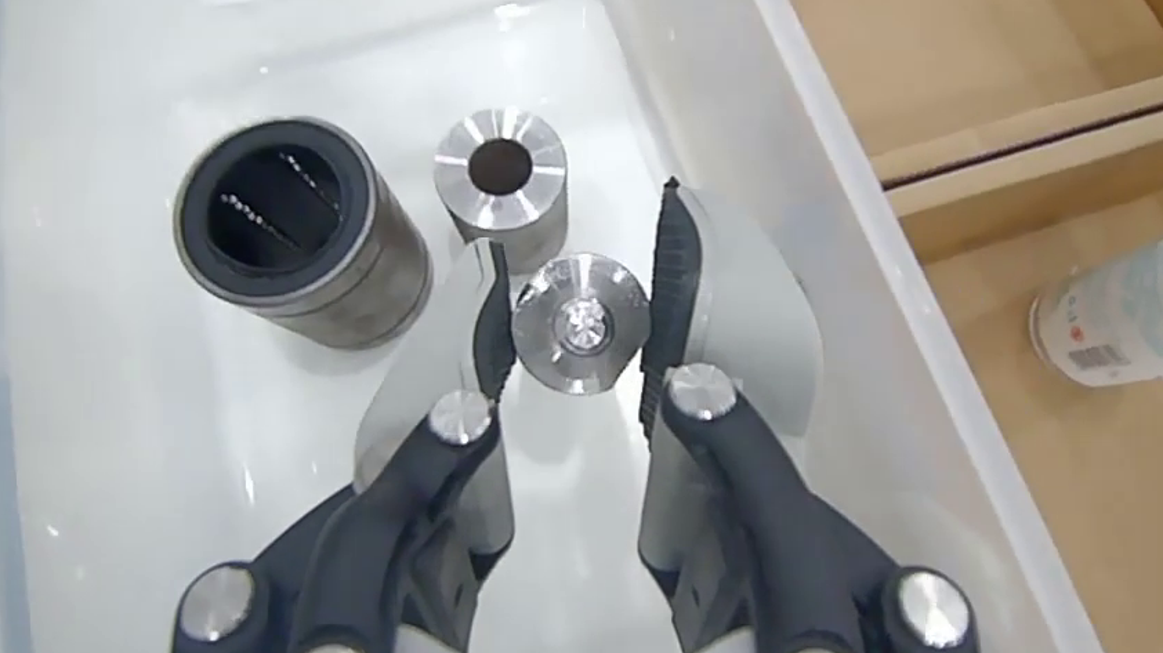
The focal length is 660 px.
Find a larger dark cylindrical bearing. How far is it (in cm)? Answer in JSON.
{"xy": [286, 222], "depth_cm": 18.7}
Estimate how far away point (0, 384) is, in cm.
13.8
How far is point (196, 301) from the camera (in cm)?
22.6
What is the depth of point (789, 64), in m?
0.148
